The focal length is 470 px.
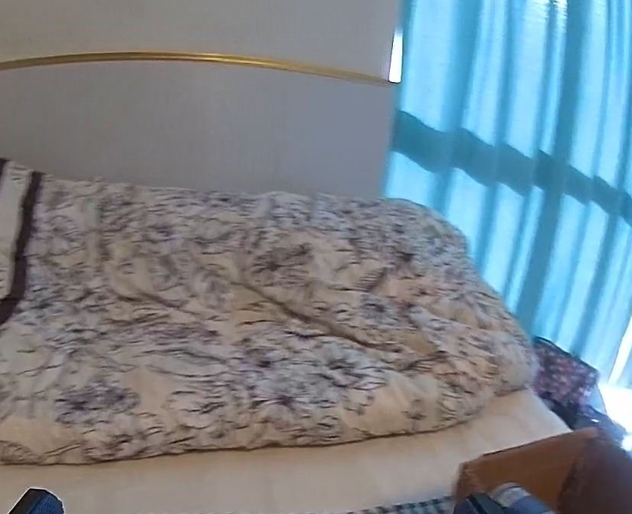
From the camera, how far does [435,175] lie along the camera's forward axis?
1534mm

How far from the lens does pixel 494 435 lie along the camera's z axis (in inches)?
26.40

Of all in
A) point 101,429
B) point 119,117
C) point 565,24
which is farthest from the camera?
point 565,24

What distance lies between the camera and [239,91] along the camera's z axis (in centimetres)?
121.8

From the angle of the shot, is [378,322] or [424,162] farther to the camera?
[424,162]

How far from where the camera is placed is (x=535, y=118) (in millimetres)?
1559

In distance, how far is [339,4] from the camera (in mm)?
1225

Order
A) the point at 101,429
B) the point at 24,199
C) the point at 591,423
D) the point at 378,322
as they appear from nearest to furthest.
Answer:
the point at 101,429 → the point at 378,322 → the point at 24,199 → the point at 591,423

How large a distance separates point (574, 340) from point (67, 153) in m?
2.194

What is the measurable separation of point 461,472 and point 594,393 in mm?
1909

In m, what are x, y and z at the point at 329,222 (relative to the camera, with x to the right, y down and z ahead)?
(0.026, -0.068, 0.922)

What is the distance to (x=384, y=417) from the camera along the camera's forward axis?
0.616 m

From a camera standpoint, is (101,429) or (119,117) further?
(119,117)

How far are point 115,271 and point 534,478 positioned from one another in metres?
0.742

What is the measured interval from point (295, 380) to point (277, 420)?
0.071 m

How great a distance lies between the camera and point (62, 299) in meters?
0.760

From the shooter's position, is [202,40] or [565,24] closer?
[202,40]

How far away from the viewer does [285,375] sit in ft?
2.076

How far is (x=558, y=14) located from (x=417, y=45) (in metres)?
0.680

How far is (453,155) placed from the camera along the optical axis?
1525mm

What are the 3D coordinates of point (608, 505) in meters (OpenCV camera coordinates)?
(0.358, 0.262, 0.421)

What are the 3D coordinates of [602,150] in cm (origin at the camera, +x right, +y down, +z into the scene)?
(121.1, -51.1, 171.3)

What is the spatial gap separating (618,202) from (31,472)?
7.306 feet
